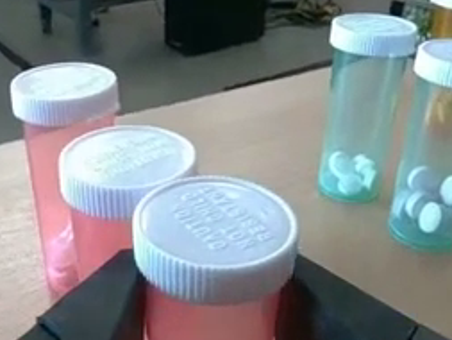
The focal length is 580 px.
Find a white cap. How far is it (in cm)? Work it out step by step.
Location: (215, 224)
Edge pixels: (134, 240), (297, 240)
Size in pixels = 297 - 134 = 163 px
True size ~ 2.5 cm
Depth = focal length * true size / size in pixels = 580 * 2.5 / 163 = 8.9 cm
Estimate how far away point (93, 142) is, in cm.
11.6
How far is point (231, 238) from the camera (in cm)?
8.9
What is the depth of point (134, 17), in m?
4.073
